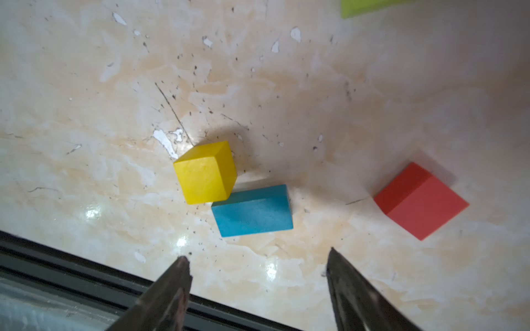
Poking the red wooden block @ [420, 200] so it moves away from the image's vertical centre line: left or right side?
left
If this photo were printed on thin paper, held up to a light and viewed from the back, on which side would the red wooden block @ [420, 200] be: left or right?
left
